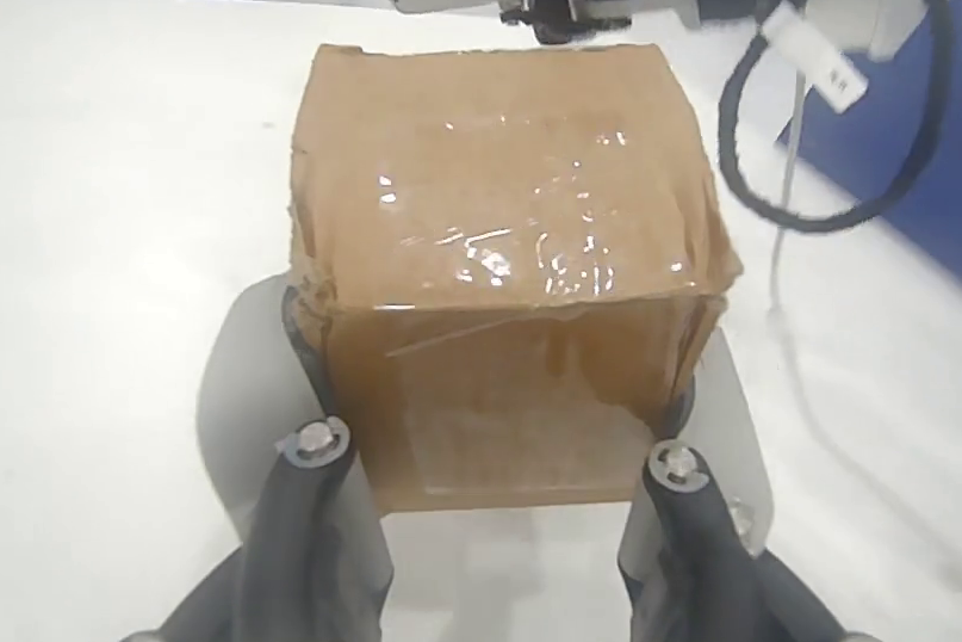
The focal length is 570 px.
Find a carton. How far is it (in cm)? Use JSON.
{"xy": [506, 204], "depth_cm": 9.9}
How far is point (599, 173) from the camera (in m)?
0.102
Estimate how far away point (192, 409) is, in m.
0.201
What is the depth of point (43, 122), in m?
0.280
